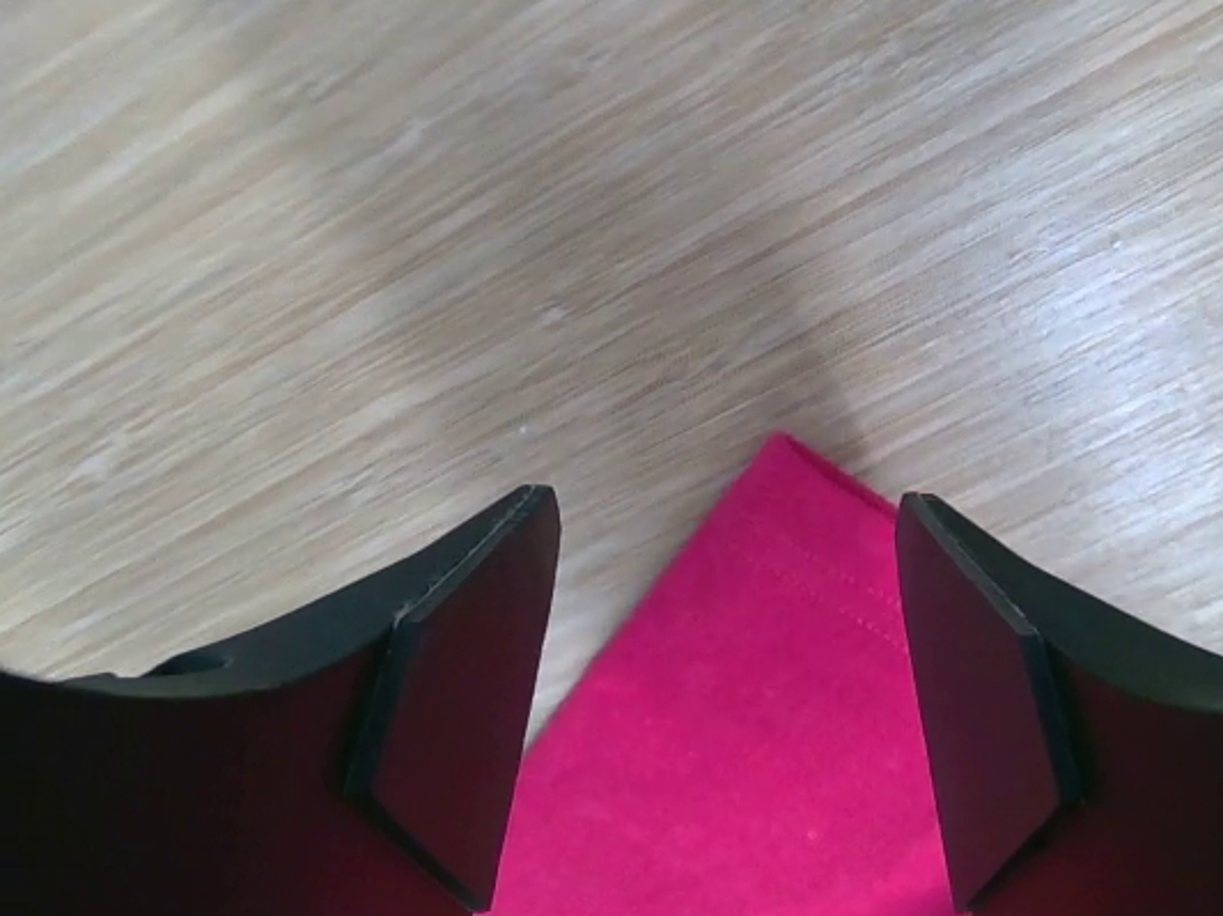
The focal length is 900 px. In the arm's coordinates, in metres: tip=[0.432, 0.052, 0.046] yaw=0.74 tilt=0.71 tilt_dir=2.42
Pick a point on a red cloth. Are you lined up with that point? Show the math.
Red cloth: pixel (726, 800)
Spot straight below the gripper: (736, 481)
Offset right in the picture ~ -0.003 m
Offset up in the picture ~ -0.069 m
Picture right, in the arm's axes = (cos(yaw), sin(yaw)) = (cos(0.74), sin(0.74)) = (0.738, 0.674)
Picture up, in the arm's axes = (-sin(yaw), cos(yaw)) = (-0.674, 0.738)
Move = offset right * picture right + offset up * picture up = -0.003 * (0.738, 0.674) + (-0.069) * (-0.674, 0.738) = (0.044, -0.053) m
Target = tip + move = (0.432, 0.052) + (0.044, -0.053) = (0.476, -0.001) m
Distance to move = sqrt(0.044**2 + (-0.053)**2) = 0.069 m
Lined up (within 0.02 m)? 0.069 >= 0.02, so no
